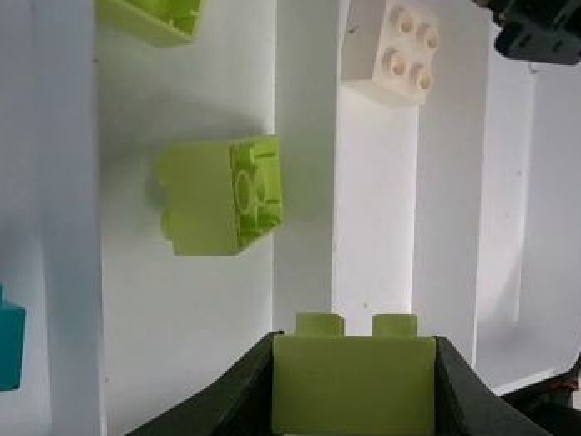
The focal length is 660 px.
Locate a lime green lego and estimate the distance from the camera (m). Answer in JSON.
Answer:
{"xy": [353, 383], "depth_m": 0.124}

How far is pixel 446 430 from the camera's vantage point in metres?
0.10

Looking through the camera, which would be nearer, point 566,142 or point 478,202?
point 478,202

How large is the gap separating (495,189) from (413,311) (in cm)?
9.0

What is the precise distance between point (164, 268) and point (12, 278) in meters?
0.04

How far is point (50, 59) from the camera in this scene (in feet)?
0.59

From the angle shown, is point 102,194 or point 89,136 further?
point 102,194

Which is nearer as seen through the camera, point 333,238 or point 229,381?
point 229,381

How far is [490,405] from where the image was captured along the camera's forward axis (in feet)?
0.32

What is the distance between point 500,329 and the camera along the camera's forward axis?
346 mm

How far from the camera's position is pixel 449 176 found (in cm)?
27.6

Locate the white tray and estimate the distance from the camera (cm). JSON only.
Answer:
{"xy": [303, 112], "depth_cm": 22.8}

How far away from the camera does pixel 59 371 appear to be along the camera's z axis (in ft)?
0.61

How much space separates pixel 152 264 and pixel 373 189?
0.10 meters

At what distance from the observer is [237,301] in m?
0.23

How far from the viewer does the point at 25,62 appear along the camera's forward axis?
18.4cm

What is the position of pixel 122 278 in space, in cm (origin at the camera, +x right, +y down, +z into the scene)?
(-5.0, 1.8, 20.5)

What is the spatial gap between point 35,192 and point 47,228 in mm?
10

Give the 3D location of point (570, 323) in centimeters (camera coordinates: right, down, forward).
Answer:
(15.2, 5.7, 33.6)
